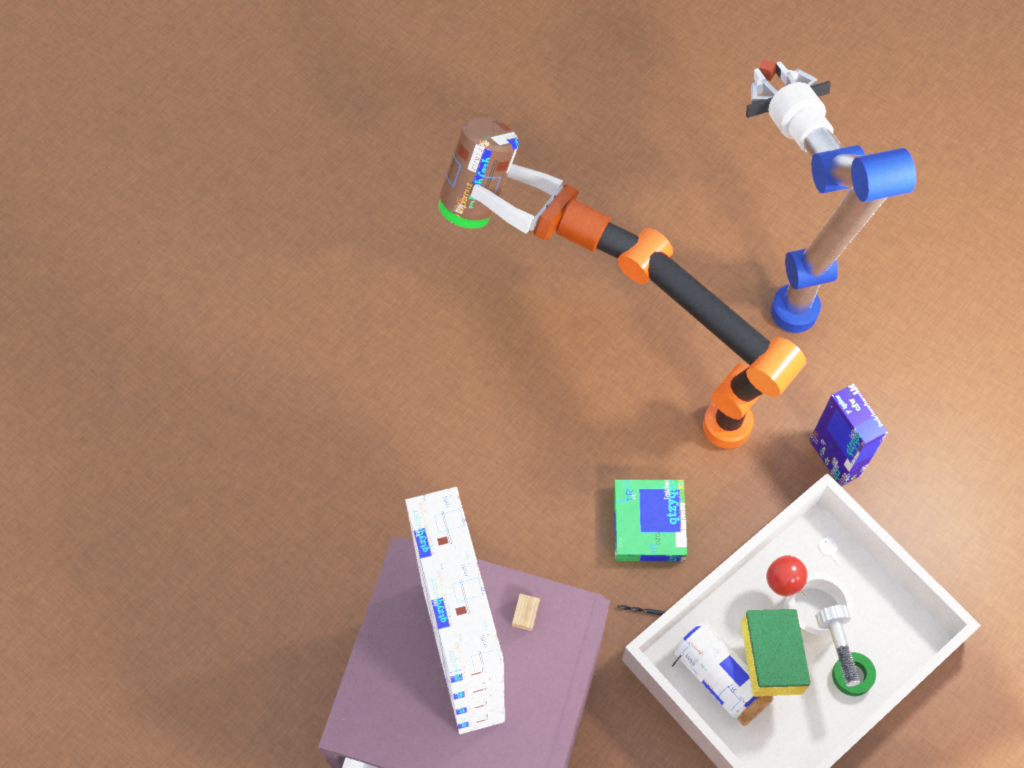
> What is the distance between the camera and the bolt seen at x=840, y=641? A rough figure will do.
7 ft
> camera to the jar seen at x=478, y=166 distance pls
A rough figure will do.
7 ft
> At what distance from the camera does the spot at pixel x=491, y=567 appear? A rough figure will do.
6 ft
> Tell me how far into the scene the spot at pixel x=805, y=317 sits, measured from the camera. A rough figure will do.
7 ft
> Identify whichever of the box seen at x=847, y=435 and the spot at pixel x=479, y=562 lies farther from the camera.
the box seen at x=847, y=435
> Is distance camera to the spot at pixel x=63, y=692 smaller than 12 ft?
yes
